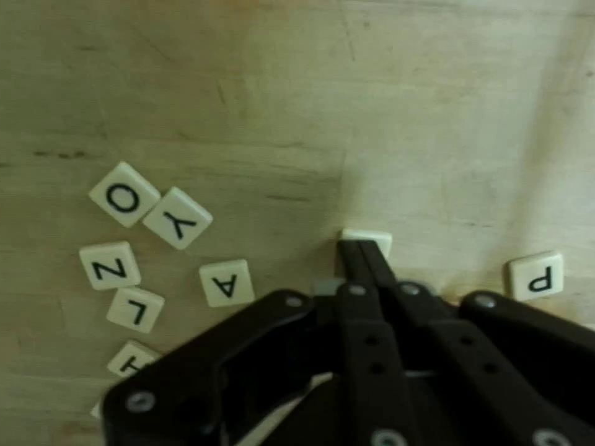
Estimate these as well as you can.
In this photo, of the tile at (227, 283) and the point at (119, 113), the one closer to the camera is the point at (119, 113).
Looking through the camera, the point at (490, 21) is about 14.1 centimeters away.
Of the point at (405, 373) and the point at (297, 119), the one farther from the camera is the point at (297, 119).
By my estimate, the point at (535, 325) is 11.3 centimeters from the camera.
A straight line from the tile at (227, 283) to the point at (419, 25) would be 11.2 centimeters long.
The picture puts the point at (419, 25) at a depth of 14.0 centimeters.
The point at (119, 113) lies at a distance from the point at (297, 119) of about 5.9 centimeters.
